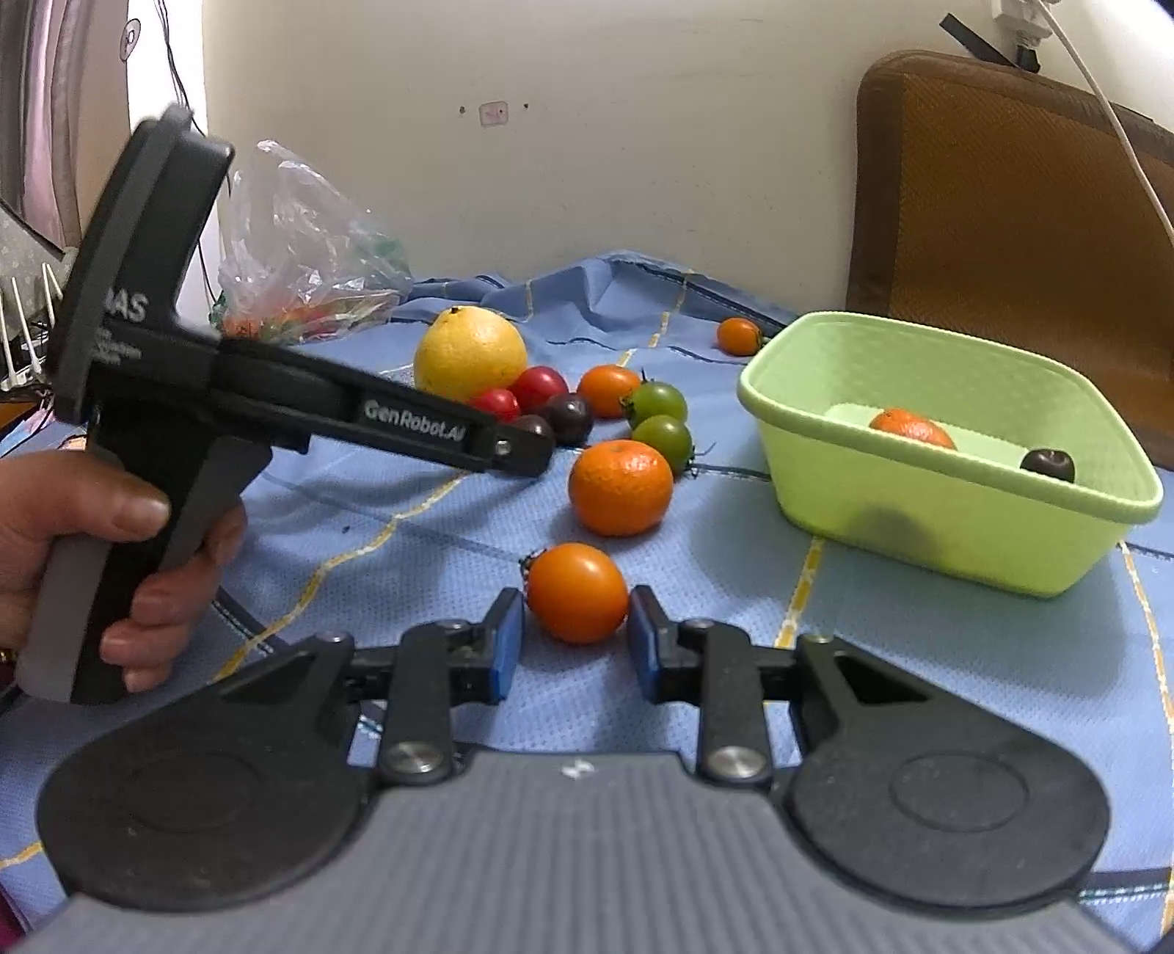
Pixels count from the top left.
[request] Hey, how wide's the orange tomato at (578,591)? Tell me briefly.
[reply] Roughly 26 mm.
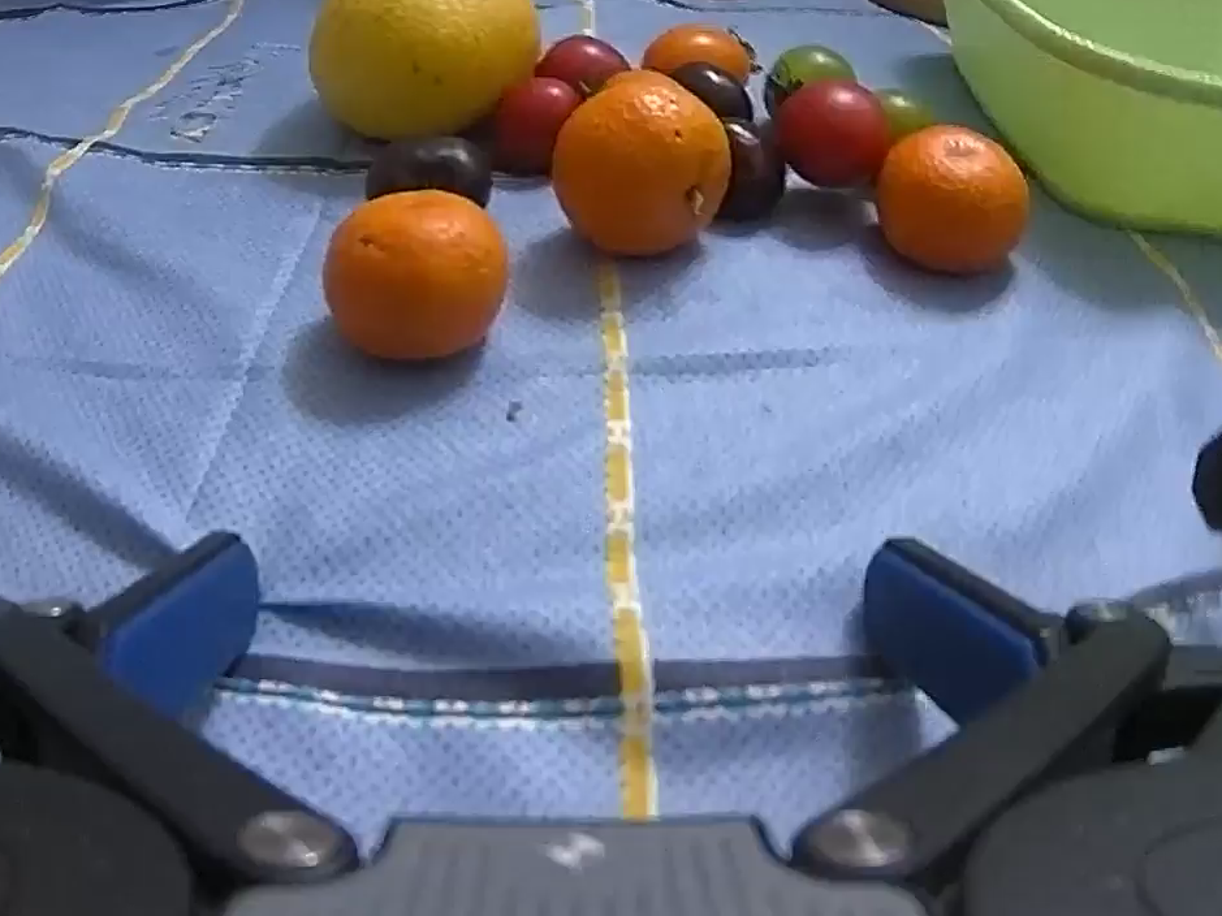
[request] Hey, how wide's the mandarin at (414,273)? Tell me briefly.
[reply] Roughly 36 mm.
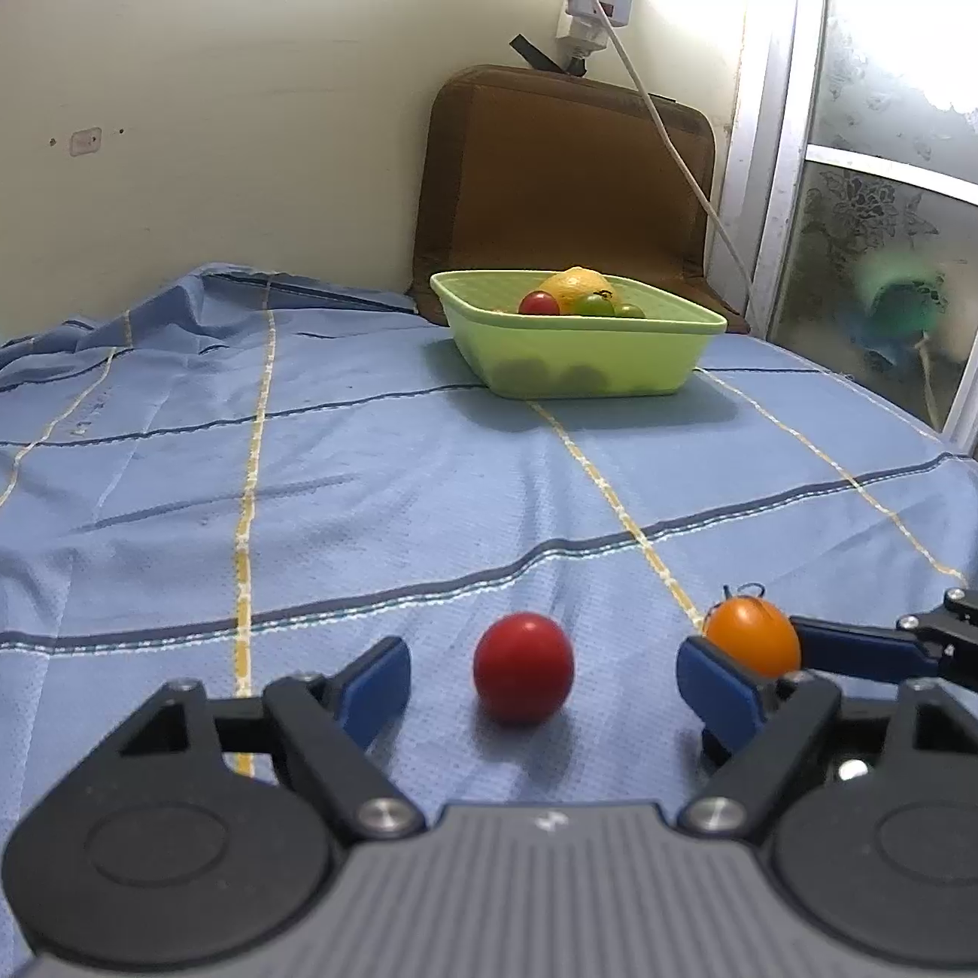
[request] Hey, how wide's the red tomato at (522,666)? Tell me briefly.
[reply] Roughly 27 mm.
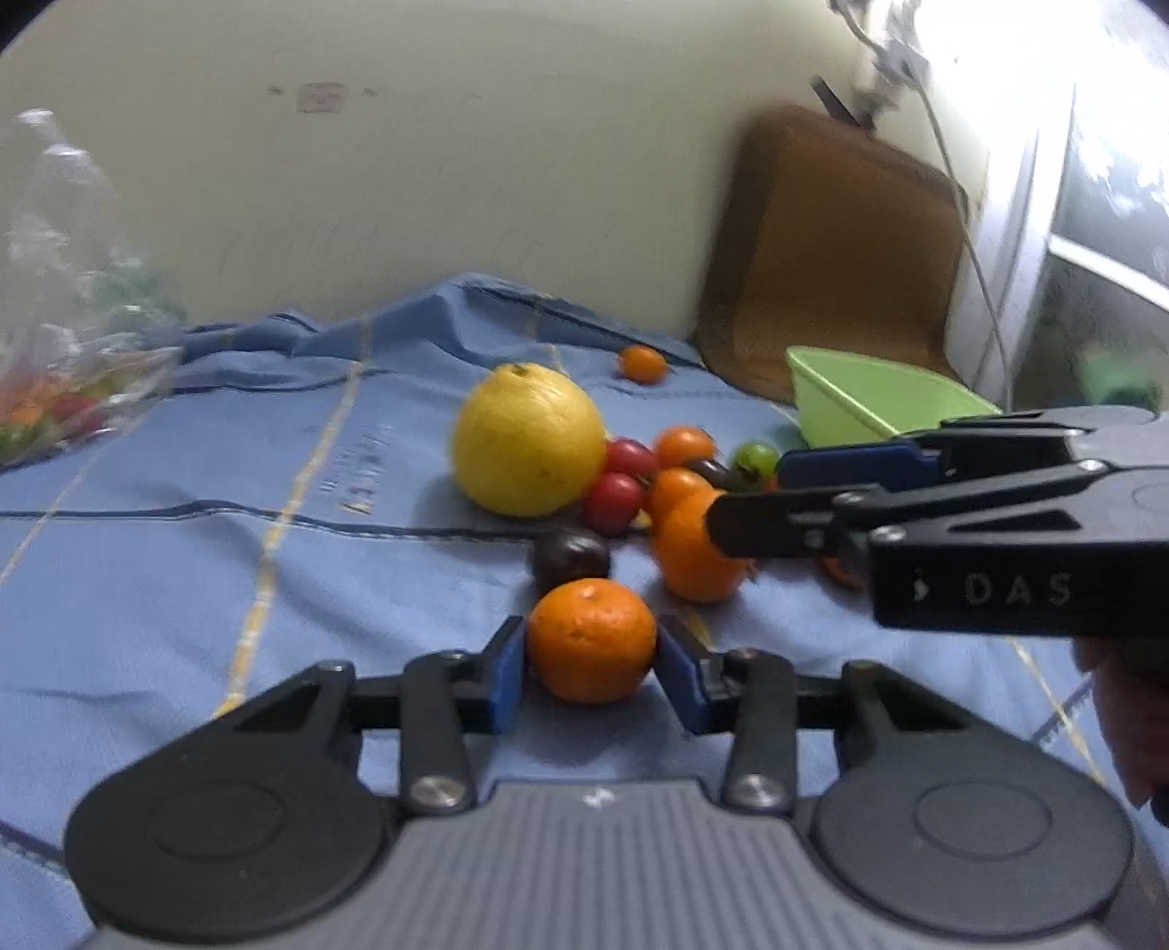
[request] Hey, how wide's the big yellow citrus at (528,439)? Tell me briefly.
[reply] Roughly 62 mm.
